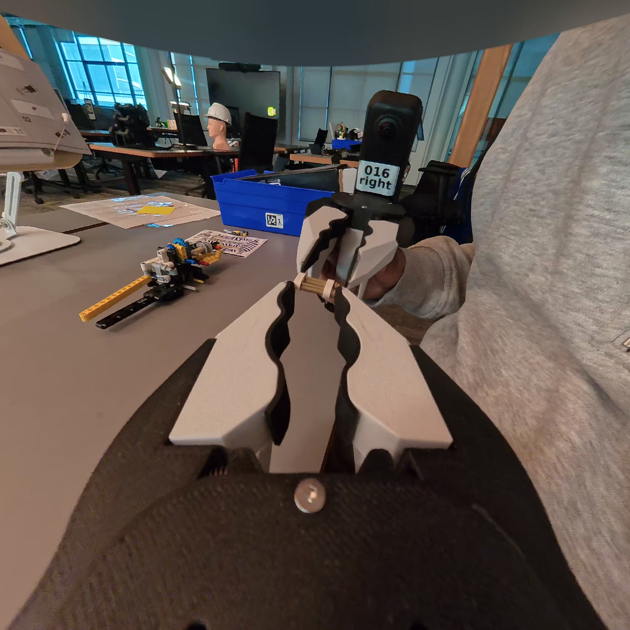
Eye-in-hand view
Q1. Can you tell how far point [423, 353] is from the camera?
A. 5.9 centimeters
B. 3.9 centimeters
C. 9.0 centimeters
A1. C

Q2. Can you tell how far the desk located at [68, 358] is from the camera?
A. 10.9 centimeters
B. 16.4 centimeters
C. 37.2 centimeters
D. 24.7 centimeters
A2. D

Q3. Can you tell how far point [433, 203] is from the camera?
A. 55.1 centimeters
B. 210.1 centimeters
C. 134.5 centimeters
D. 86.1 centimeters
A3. B

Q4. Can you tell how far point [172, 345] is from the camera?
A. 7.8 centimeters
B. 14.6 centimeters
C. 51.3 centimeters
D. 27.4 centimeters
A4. D

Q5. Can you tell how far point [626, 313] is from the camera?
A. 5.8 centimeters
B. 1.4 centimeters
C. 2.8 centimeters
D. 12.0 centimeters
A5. D

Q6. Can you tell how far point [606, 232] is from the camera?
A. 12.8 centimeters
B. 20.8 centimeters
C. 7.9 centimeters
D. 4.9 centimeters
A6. A

